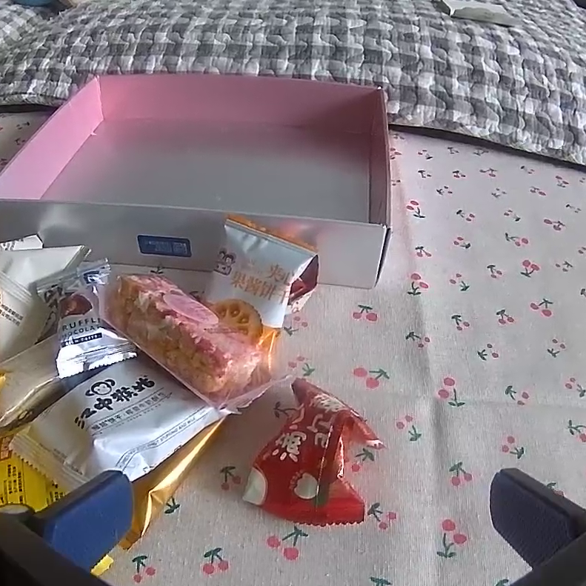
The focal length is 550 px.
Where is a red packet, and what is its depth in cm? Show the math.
Pixel: (297, 476)
Opposite edges: (293, 521), (350, 408)
Span in the image = √((350 − 293)² + (521 − 408)²) = 127 px
Real span ≈ 5.3 cm
Depth = focal length × real span / span in the image = 550 × 5.3 / 127 = 23.0 cm
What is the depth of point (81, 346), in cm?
23.5
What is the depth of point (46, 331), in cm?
25.7
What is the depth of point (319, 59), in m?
0.45
